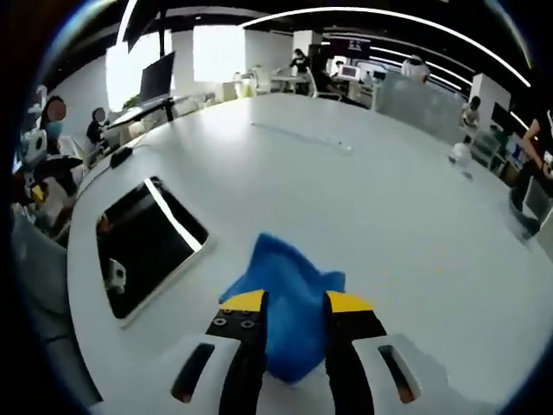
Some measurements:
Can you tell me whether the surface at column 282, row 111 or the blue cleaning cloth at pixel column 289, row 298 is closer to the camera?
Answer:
The blue cleaning cloth at pixel column 289, row 298 is closer to the camera.
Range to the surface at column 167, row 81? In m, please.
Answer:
About 0.535 meters from the camera.
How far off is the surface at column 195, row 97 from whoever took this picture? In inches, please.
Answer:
That's 148.0 inches.
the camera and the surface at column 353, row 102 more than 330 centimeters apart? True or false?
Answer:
false
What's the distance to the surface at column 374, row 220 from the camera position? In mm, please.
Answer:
Looks like 213 millimeters.
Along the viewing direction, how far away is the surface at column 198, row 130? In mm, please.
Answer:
Estimated at 469 millimeters.
